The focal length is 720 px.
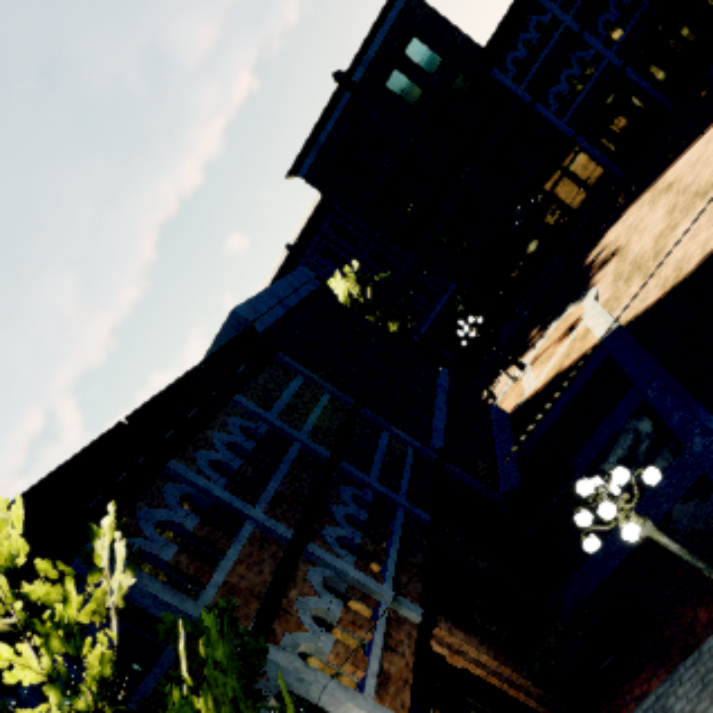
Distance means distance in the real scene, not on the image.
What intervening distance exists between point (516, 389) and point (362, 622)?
68.9 ft

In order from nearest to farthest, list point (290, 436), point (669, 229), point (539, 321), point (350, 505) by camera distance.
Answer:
point (350, 505) < point (290, 436) < point (669, 229) < point (539, 321)

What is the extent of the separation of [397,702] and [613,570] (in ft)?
20.2

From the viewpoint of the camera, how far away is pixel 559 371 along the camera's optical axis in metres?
27.1

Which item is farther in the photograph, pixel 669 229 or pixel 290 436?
pixel 669 229

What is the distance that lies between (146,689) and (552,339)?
963 inches

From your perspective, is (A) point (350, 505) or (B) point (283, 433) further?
(B) point (283, 433)

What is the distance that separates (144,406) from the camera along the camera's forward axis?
13.4 metres

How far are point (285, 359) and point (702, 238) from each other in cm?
1351

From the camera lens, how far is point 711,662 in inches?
390

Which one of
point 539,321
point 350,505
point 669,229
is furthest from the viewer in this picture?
point 539,321

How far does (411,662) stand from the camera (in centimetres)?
1162

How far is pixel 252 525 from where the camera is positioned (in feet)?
41.2

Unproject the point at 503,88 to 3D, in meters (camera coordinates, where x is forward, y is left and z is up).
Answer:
(39.59, -8.03, 13.86)

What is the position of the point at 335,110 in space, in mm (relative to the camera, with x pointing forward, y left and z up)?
(41331, 815, 12844)

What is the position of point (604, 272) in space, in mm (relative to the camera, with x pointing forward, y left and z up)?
(30534, -10763, 3486)

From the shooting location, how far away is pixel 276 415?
1719cm

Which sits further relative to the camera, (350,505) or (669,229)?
(669,229)

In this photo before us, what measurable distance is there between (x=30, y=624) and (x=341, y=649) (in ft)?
19.2

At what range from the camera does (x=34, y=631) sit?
6.30m

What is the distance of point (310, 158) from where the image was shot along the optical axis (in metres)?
42.1

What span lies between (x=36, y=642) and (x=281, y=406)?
10909 mm

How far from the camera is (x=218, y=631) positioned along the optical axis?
25.0 feet
